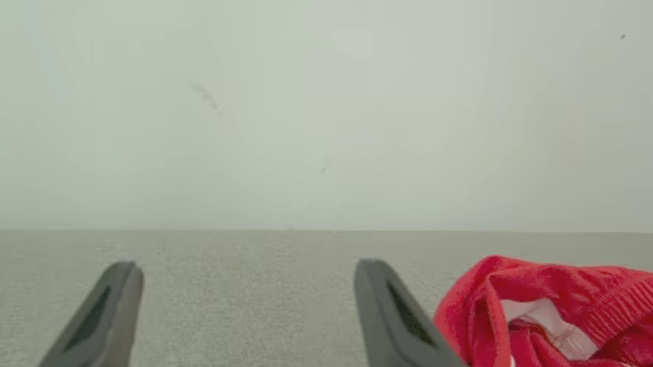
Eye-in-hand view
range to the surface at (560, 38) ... 750 millimeters
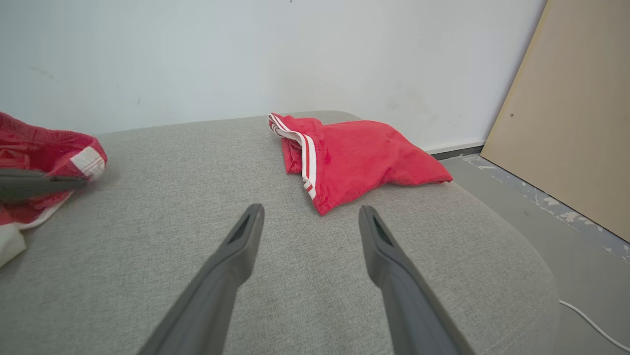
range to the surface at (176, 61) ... 548 millimeters
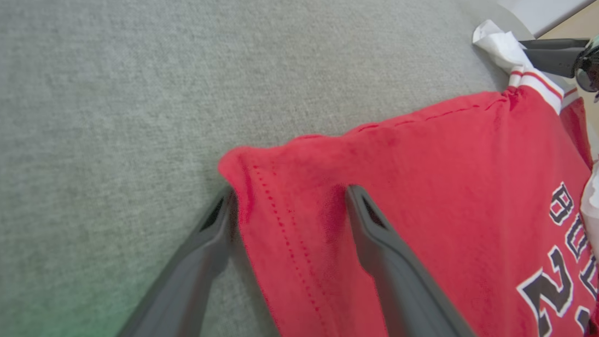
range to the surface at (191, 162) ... 87 millimeters
